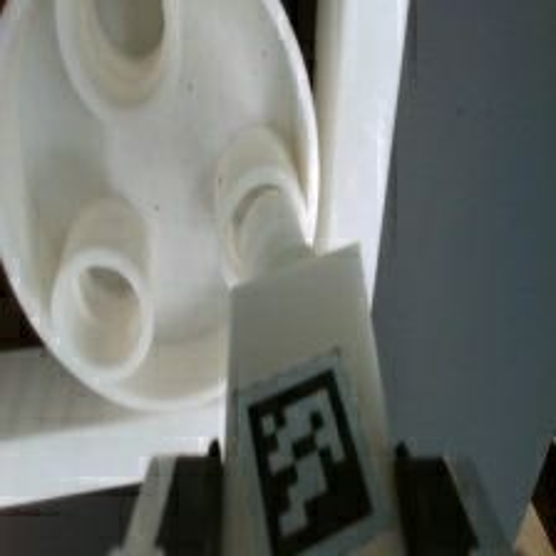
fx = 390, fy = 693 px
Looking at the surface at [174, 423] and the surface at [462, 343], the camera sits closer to the surface at [174, 423].
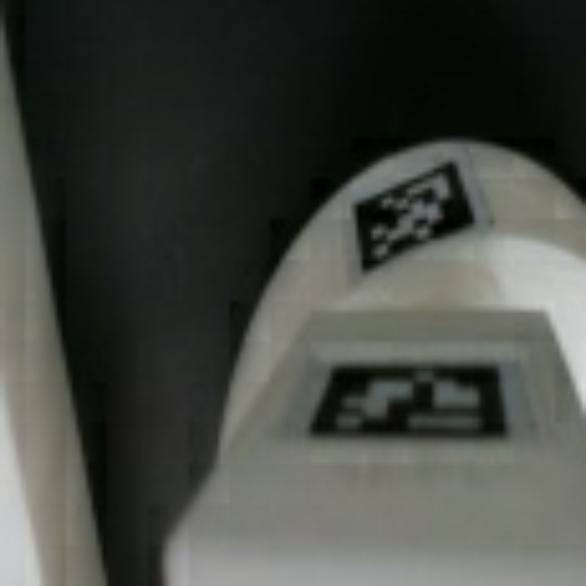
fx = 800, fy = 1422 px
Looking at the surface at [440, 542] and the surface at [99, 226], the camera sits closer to the surface at [440, 542].
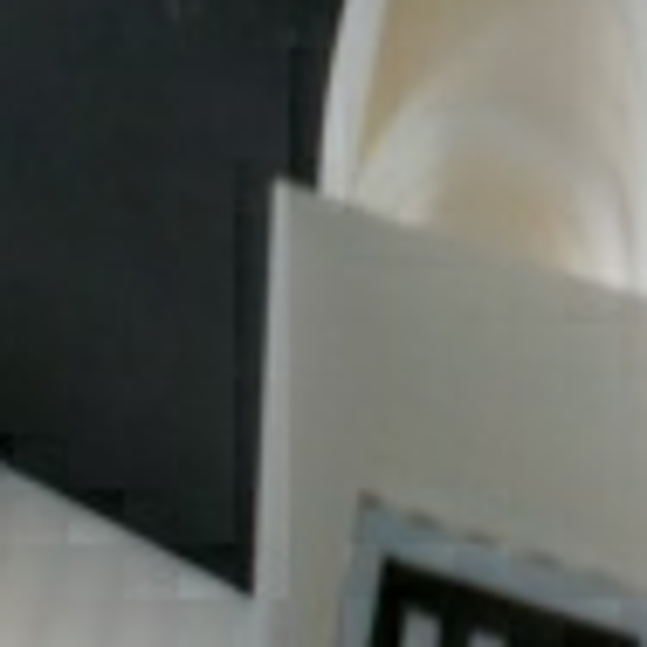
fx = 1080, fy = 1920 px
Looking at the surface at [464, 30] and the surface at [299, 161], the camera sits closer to the surface at [464, 30].
